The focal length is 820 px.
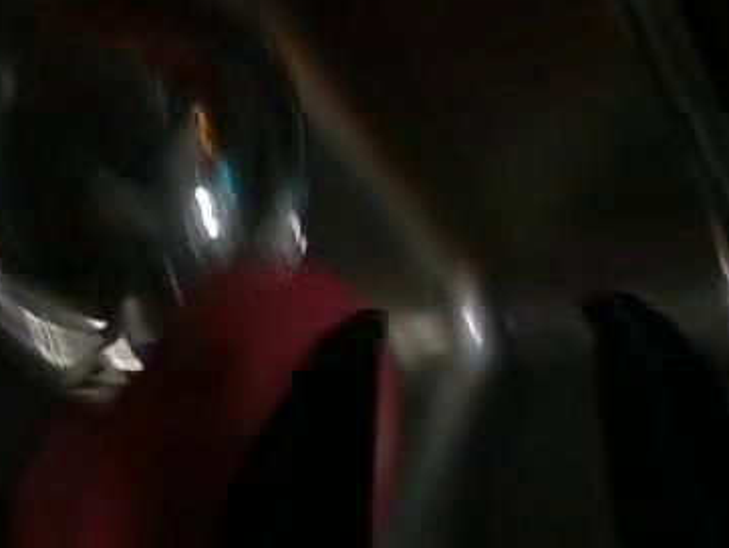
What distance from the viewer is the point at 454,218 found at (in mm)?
426

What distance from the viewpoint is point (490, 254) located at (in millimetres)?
437

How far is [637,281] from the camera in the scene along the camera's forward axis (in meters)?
0.45

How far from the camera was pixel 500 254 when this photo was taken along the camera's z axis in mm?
444

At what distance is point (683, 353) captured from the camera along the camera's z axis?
0.281 ft

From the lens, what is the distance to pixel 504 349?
1.478ft

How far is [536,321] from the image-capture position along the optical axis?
0.46 meters
